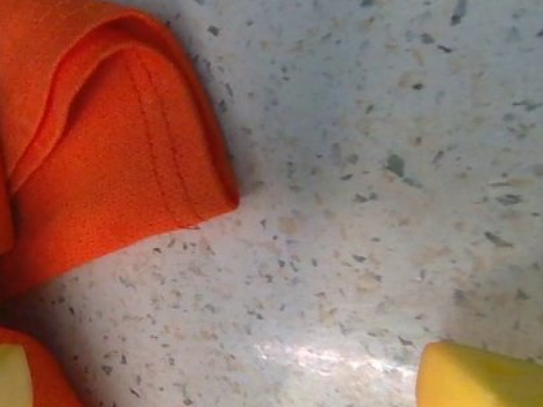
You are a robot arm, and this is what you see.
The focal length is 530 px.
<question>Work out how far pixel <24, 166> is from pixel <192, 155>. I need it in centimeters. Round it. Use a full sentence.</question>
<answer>The estimated distance from pixel <192, 155> to pixel <24, 166> is 6 centimeters.</answer>
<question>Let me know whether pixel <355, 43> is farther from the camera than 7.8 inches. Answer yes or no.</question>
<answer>no</answer>
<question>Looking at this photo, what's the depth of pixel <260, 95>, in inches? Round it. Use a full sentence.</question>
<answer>Seen from the camera, pixel <260, 95> lies at a depth of 4 inches.</answer>
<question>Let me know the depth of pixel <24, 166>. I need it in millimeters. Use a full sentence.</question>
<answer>Relative to the camera, pixel <24, 166> sits at a depth of 143 millimeters.</answer>
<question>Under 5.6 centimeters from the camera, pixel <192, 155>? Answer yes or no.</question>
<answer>no</answer>
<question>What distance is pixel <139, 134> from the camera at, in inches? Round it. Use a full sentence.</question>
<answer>The distance from the camera to pixel <139, 134> is 5 inches.</answer>
